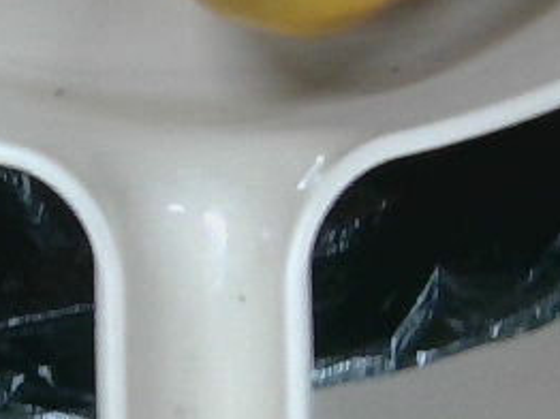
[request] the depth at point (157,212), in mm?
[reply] 146 millimetres
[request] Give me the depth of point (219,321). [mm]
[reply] 140 millimetres
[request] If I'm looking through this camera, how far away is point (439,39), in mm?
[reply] 191 millimetres
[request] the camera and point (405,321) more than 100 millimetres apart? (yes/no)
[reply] yes
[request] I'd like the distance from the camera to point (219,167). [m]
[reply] 0.151 metres
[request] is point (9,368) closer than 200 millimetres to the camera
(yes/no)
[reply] no
